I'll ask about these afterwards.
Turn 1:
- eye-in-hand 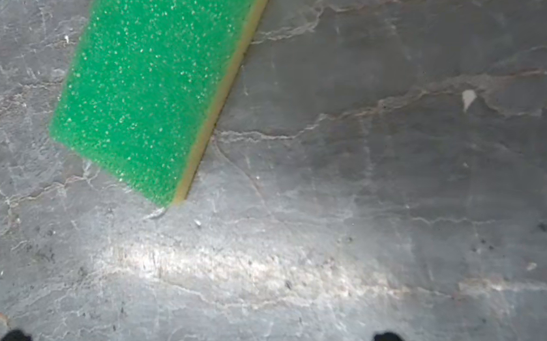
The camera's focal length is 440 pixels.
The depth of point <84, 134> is 0.185 m.
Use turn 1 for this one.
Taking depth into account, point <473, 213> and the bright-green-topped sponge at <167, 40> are 0.134 m apart.
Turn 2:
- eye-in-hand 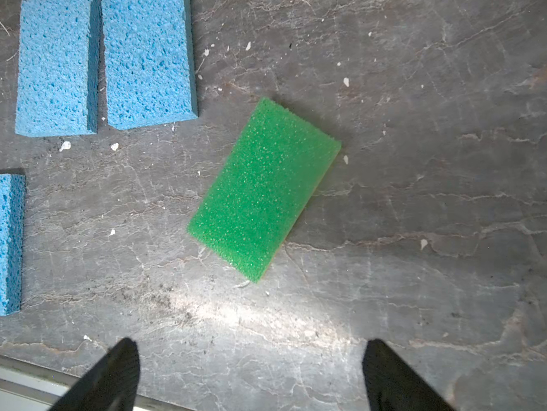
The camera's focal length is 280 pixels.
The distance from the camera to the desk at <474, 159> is 0.209 m.
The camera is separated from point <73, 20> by 0.228 m.
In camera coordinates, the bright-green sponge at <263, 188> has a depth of 0.208 m.
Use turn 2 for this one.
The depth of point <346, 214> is 0.220 m.
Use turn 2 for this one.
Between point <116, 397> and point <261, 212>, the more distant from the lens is point <261, 212>.
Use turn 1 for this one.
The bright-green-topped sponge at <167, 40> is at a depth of 0.171 m.
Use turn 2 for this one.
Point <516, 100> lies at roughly 0.206 m from the camera.
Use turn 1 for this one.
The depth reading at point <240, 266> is 0.204 m.
